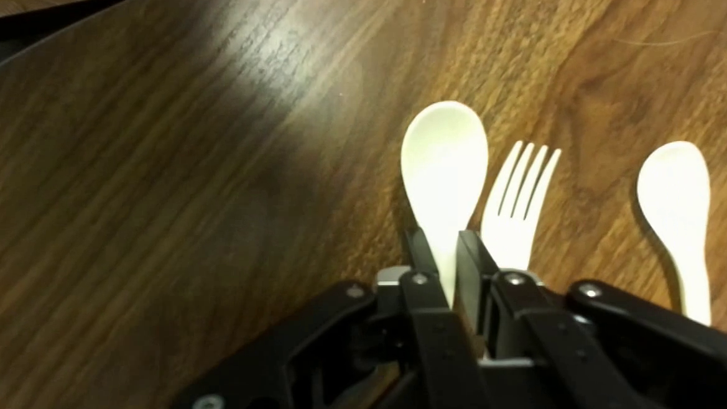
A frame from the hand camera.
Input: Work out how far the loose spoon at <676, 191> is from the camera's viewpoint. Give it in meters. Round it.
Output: 0.22
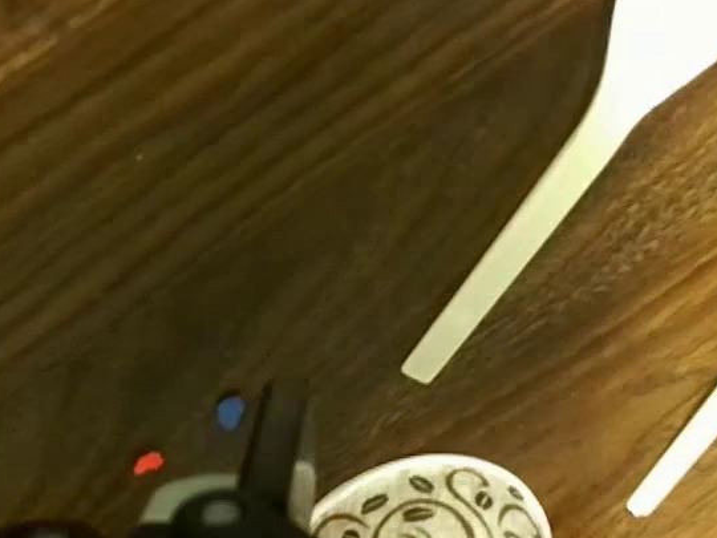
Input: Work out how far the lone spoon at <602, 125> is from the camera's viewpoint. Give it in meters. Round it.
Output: 0.26
